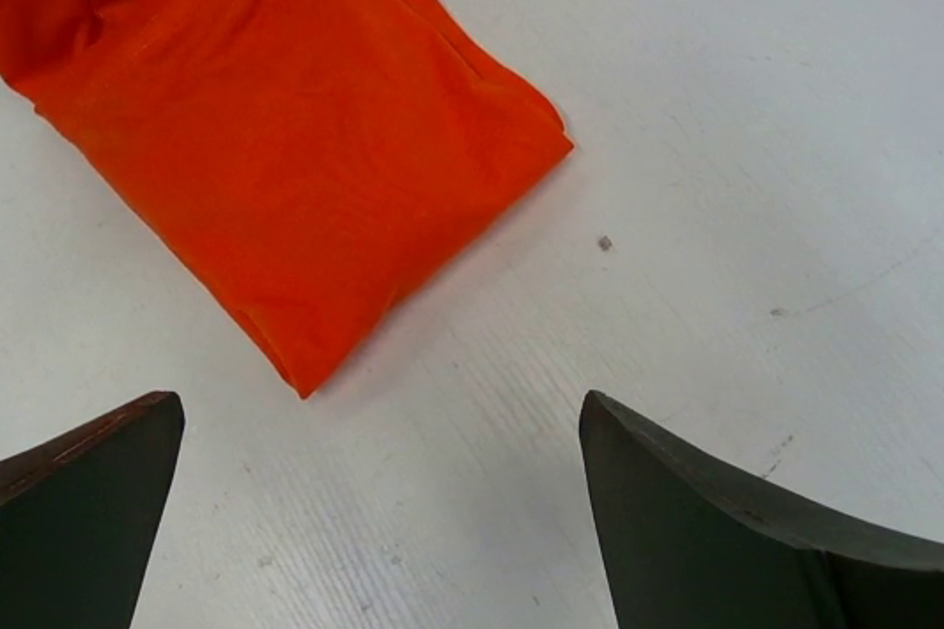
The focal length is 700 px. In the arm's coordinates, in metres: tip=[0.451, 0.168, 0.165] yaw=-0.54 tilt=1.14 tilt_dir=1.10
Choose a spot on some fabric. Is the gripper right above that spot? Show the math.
Fabric: at (278, 94)
Where the gripper would land: (445, 458)
Gap right in the picture ≈ -0.069 m
Gap up in the picture ≈ 0.154 m
Picture right, in the arm's axes = (cos(yaw), sin(yaw)) = (cos(-0.54), sin(-0.54)) = (0.858, -0.514)
Picture up, in the arm's axes = (-sin(yaw), cos(yaw)) = (0.514, 0.858)
Move = gap right × picture right + gap up × picture up = -0.069 × (0.858, -0.514) + 0.154 × (0.514, 0.858) = (0.020, 0.168) m
Target = tip + move = (0.451, 0.168) + (0.020, 0.168) = (0.471, 0.336) m
Distance to move = √(0.020² + 0.168²) = 0.169 m
Lined up (within 0.02 m)? 0.169 ≥ 0.02, so no
